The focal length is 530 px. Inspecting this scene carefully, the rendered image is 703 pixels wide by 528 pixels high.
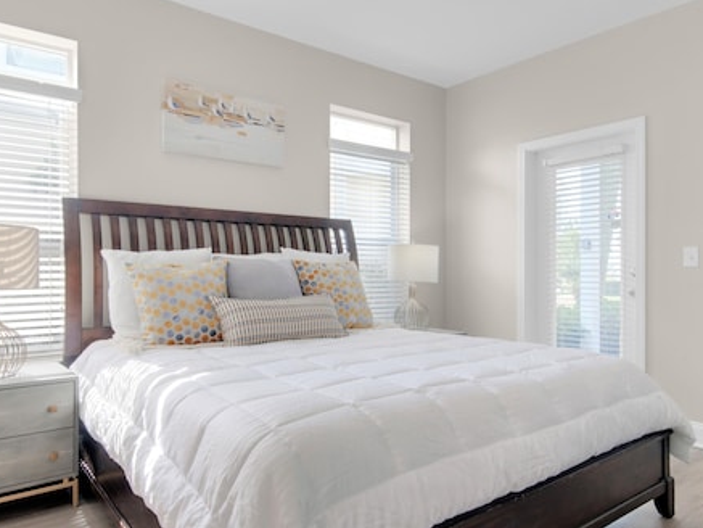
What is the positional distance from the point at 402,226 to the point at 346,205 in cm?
63

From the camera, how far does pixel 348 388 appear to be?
5.09 feet

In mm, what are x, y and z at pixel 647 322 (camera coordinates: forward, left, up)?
(3569, -1901, -384)

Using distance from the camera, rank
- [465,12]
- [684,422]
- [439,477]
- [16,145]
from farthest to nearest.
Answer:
[465,12] > [16,145] > [684,422] > [439,477]

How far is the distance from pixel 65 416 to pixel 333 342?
4.07 feet

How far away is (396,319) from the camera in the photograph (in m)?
4.10

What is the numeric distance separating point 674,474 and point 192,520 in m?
2.63

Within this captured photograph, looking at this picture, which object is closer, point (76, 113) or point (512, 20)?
point (76, 113)

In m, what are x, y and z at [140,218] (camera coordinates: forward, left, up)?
(3.01, 1.23, 0.27)

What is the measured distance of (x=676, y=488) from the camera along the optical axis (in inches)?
103

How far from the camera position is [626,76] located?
12.1ft

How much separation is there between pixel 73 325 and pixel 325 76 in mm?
2490

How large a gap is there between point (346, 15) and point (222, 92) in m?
0.93

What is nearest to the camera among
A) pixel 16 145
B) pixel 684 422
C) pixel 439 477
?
pixel 439 477

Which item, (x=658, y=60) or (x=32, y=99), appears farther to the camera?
(x=658, y=60)

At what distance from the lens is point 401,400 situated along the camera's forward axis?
1.48 meters

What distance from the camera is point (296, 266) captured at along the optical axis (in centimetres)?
308

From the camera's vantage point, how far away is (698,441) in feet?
10.8

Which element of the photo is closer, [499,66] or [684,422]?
[684,422]

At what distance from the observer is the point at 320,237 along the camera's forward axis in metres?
3.78

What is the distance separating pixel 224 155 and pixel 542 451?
257 cm

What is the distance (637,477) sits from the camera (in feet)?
6.92

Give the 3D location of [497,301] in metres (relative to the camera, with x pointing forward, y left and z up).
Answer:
(4.41, -1.18, -0.31)
